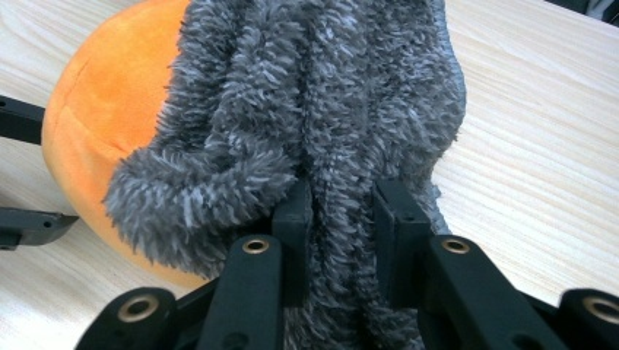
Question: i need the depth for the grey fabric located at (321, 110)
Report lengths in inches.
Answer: Approx. 3.7 in

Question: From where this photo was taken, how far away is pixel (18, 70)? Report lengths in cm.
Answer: Approx. 23.5 cm

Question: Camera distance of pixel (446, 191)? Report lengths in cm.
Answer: Approx. 21.9 cm

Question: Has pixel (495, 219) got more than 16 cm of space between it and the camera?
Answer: Yes

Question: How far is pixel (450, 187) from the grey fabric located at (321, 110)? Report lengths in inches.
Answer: Approx. 6.4 in

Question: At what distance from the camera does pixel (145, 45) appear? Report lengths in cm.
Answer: Approx. 11.7 cm

